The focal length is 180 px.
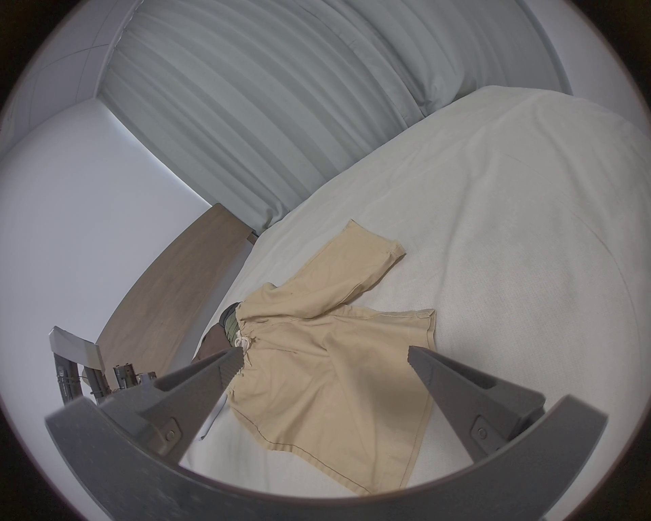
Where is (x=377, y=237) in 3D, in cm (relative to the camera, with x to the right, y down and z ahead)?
(11.0, -4.9, 35.5)

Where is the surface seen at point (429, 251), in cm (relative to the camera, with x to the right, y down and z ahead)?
(15.6, -1.4, 24.0)

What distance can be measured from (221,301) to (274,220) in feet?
2.436

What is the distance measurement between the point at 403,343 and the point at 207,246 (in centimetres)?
132.0

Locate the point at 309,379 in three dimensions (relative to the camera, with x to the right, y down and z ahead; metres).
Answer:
(-0.024, 0.179, 0.235)

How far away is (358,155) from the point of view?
982 millimetres

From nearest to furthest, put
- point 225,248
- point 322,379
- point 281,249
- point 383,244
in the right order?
point 322,379
point 383,244
point 281,249
point 225,248

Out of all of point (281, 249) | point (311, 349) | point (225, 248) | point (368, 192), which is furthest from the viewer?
point (225, 248)

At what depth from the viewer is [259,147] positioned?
100.2cm

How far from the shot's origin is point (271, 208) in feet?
4.331

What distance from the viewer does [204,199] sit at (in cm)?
126.8

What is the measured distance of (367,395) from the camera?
0.162 m

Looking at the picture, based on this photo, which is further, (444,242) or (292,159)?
(292,159)

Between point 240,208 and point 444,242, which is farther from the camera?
point 240,208

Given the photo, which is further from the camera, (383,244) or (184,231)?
(184,231)

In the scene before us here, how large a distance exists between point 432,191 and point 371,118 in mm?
847

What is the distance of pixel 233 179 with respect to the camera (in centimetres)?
114.1

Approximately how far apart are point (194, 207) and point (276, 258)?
3.483 feet

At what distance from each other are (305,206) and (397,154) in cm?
62.1

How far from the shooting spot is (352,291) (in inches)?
10.61

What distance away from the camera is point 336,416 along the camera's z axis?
176 millimetres

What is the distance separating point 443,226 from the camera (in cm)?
25.0

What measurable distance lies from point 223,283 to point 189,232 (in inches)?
17.39
